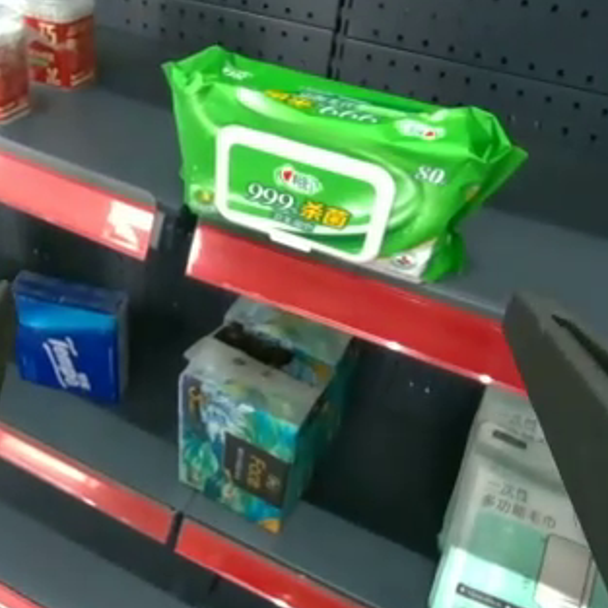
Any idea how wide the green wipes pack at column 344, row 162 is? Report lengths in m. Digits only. 0.104
